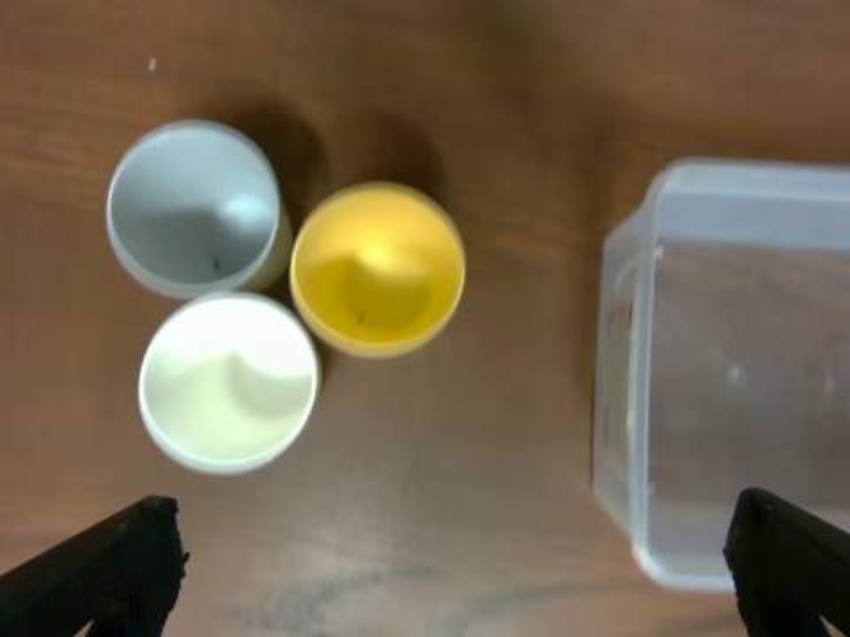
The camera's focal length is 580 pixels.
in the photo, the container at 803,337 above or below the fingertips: Above
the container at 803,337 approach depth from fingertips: 0.249 m
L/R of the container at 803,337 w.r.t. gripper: Right
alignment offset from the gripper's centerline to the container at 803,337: Right 0.224 m, down 0.093 m
